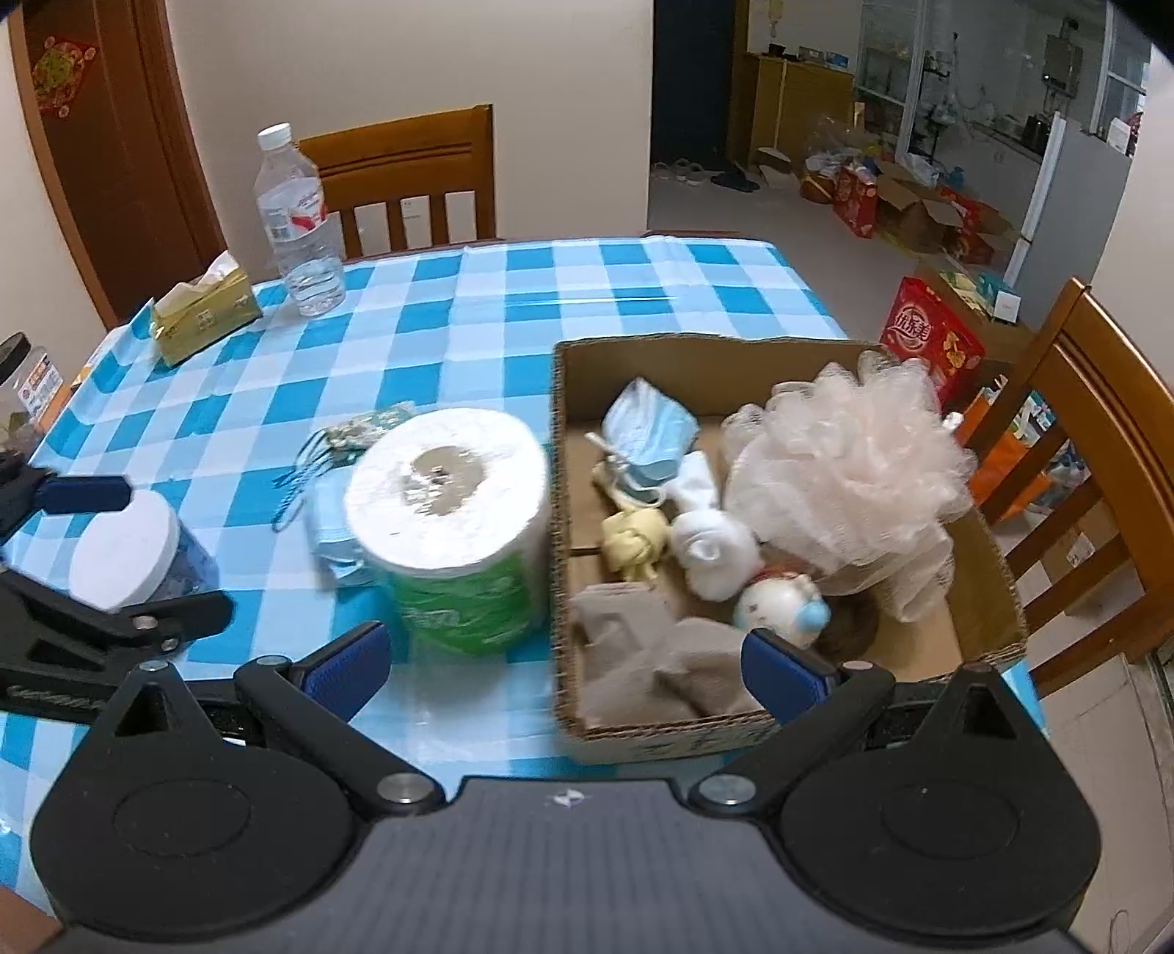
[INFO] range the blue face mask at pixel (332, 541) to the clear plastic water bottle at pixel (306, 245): 14.1 inches
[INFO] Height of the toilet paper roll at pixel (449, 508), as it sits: 4.0 inches
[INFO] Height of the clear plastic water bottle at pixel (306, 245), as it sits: 8.2 inches
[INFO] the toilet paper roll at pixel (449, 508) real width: 3.6 inches
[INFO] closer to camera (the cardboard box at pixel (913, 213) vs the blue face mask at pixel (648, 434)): The blue face mask
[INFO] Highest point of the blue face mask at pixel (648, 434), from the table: 2.3 inches
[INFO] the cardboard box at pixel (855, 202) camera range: 95.5 inches
